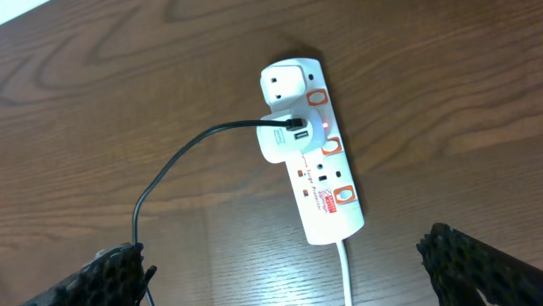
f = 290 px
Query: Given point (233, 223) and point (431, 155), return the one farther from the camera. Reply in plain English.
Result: Seen from the camera, of point (233, 223) and point (431, 155) the further one is point (233, 223).
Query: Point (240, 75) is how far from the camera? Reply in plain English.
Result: The camera sees point (240, 75) at a depth of 0.353 m.
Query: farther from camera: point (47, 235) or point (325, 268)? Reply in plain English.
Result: Of the pair point (47, 235) and point (325, 268), the one farther out is point (47, 235).
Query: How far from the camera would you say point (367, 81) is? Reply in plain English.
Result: In camera coordinates, point (367, 81) has a depth of 0.319 m.
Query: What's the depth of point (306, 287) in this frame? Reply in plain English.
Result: The distance between the lens and point (306, 287) is 0.345 m.
